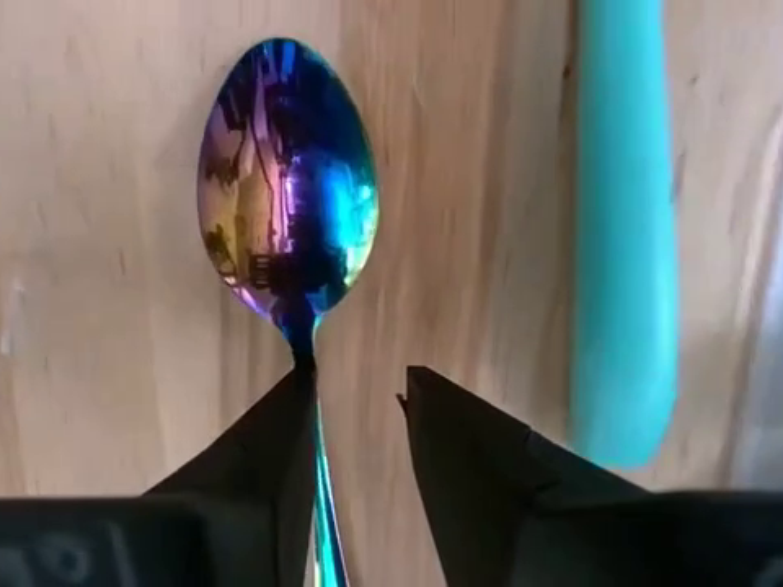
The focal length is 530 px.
The estimated width of the iridescent spoon is 35 mm.
The span of the iridescent spoon along its longest direction is 59 mm.
The teal-handled utensil appears at a camera distance of 104 mm.
As the crow flies, the teal-handled utensil at (622, 229) to the iridescent spoon at (287, 180) is 66 mm.
As far as I can tell, the iridescent spoon is 99 mm from the camera.
